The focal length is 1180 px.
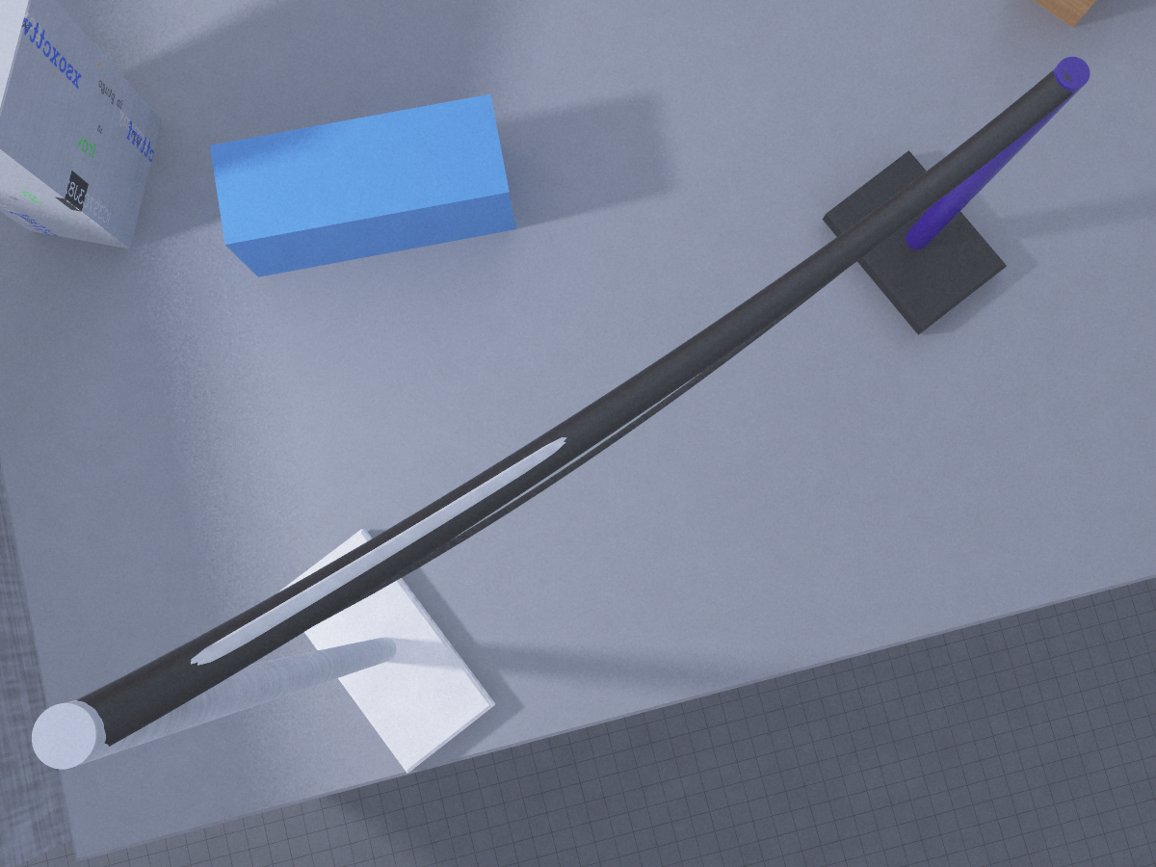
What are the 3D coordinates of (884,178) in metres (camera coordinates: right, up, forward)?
(0.187, 0.156, 0.721)

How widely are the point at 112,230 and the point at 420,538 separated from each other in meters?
0.44

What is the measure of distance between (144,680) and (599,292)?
0.48m

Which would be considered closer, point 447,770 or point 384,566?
point 384,566

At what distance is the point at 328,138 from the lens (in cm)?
66.9

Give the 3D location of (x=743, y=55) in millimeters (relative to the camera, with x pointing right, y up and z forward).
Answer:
(105, 240, 748)

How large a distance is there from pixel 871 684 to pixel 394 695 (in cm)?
97.6

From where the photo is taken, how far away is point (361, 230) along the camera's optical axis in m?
0.68

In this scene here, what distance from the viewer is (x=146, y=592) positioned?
0.70 m

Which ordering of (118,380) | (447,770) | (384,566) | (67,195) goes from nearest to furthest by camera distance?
(384,566), (67,195), (118,380), (447,770)

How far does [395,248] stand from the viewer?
72.4cm

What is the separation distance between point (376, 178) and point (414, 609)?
0.813 ft

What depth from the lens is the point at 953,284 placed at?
0.71 meters

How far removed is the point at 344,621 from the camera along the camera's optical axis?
2.248ft

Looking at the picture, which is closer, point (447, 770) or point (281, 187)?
point (281, 187)

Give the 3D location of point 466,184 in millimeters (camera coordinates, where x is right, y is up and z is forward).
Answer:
(-63, 140, 665)

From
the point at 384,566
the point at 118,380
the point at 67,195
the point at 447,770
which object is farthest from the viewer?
the point at 447,770

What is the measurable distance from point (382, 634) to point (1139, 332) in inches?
19.36

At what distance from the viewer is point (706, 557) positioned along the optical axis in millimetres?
704

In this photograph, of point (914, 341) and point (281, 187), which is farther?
point (914, 341)

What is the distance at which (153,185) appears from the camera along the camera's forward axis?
737mm

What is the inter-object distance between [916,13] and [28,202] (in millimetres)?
549

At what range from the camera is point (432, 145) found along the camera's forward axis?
26.32 inches
